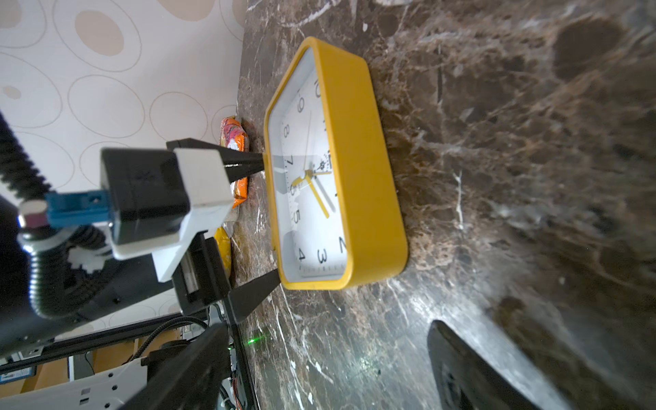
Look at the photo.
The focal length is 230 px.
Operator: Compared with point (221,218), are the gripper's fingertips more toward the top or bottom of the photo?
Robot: bottom
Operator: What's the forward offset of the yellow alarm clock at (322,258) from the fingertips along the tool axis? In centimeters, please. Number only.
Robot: 6.1
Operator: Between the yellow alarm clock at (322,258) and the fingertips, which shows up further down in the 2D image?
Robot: the fingertips
